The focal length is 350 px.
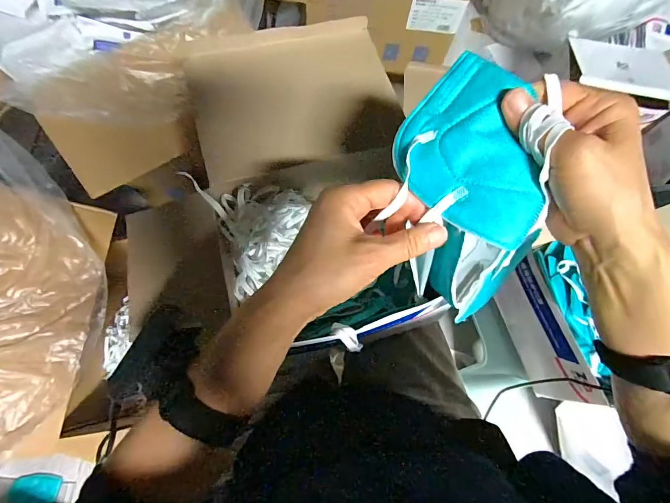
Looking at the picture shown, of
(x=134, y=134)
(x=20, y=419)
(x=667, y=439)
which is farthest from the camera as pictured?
(x=134, y=134)

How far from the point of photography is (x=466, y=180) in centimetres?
24.3

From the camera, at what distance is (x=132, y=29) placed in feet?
1.864

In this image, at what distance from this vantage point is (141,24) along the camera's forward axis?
1.801 feet

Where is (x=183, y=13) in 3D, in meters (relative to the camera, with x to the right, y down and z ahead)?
(-0.244, -0.382, 0.560)

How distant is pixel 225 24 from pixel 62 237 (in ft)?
1.445

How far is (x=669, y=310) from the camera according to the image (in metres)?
0.220

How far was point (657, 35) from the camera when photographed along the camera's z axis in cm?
98.7

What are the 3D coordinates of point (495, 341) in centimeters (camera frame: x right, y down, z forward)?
(33.8, 19.0, 73.5)

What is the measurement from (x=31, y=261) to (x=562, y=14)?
4.103ft

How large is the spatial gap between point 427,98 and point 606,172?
0.409ft

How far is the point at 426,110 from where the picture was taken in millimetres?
257

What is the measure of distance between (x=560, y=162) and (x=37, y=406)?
684 millimetres

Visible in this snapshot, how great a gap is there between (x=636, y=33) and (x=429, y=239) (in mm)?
1264

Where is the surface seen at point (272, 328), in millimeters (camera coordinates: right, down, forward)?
(-40, 49, 225)

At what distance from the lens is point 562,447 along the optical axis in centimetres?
84.4

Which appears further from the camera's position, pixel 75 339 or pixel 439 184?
pixel 75 339

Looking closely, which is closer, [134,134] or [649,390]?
[649,390]

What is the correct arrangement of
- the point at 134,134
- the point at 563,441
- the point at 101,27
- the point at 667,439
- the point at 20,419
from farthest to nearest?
the point at 563,441, the point at 134,134, the point at 101,27, the point at 20,419, the point at 667,439

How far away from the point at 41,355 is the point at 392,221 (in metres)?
0.550

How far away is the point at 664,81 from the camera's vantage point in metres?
0.875

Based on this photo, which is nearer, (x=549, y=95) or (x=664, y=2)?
(x=549, y=95)

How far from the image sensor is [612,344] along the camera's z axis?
253 mm
